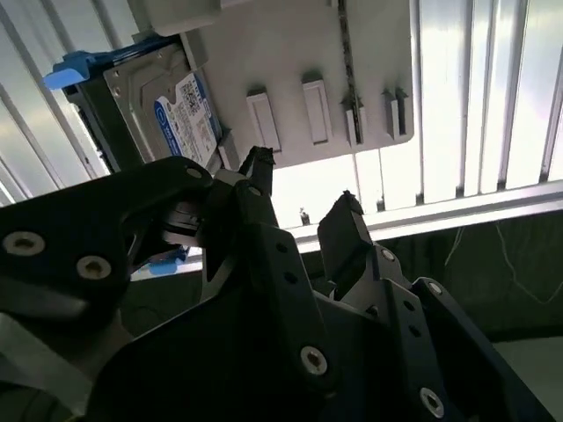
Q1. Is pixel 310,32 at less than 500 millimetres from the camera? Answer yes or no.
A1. Yes

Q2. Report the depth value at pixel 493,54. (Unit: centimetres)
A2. 28.3 centimetres

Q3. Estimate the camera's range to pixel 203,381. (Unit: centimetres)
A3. 6.1 centimetres

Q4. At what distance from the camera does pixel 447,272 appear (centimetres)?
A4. 148.5 centimetres

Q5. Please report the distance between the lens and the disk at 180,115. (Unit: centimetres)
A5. 22.4 centimetres

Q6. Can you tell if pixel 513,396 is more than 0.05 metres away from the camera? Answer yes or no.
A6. Yes

